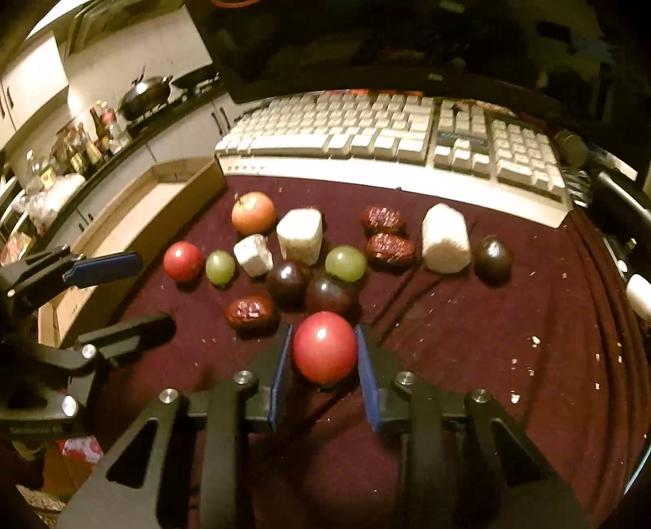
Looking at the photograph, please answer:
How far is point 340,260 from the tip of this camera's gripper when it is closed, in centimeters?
4.2

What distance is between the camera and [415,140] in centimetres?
19.4

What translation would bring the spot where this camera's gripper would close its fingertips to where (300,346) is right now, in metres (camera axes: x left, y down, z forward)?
(0.010, -0.004, -0.027)

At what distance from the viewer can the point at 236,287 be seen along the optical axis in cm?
16.0

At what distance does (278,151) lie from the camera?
0.825ft

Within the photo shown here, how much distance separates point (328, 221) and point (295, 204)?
4.0 cm

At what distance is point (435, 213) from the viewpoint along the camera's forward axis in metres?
0.131

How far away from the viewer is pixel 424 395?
2.65 inches

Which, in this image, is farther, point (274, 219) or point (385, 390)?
point (274, 219)

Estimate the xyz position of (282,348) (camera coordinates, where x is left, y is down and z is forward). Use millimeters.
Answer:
(16, 32, 97)

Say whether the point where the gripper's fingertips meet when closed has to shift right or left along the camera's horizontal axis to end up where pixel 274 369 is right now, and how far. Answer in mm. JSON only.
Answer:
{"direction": "left", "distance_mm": 19}

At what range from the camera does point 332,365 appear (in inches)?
3.78

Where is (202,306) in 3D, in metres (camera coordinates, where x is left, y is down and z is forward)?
(0.083, 0.026, 0.157)

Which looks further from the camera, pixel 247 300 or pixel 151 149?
pixel 151 149

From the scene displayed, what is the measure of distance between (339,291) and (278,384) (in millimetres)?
57

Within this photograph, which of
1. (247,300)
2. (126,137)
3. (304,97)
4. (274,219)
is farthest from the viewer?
(126,137)

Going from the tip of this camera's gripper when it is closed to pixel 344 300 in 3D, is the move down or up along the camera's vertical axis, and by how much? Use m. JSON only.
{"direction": "up", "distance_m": 0.021}

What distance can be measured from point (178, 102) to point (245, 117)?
105.7cm

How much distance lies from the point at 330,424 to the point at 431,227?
113 mm

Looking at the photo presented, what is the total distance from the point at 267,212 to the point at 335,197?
0.059 m

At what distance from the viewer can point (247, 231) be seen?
17.7 cm

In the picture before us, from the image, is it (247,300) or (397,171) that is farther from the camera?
(397,171)

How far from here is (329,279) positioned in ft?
0.411

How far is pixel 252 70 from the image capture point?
29.1 centimetres

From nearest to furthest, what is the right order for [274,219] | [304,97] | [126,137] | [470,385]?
[470,385] → [274,219] → [304,97] → [126,137]

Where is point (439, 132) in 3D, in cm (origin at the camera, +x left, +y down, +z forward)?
(-11.4, -13.3, 19.9)

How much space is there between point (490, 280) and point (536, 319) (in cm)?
3.9
